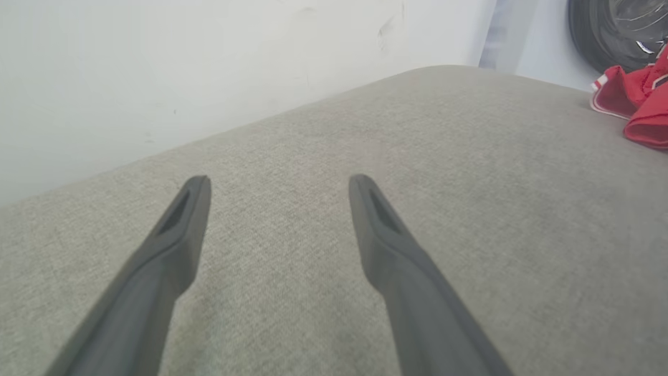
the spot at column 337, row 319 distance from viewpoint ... 146 mm
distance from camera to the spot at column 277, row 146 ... 269 mm
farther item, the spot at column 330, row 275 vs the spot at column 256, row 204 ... the spot at column 256, row 204
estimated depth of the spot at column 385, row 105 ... 359 mm
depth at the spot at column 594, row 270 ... 181 mm
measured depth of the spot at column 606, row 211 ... 223 mm
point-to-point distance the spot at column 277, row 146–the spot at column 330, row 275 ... 134 mm
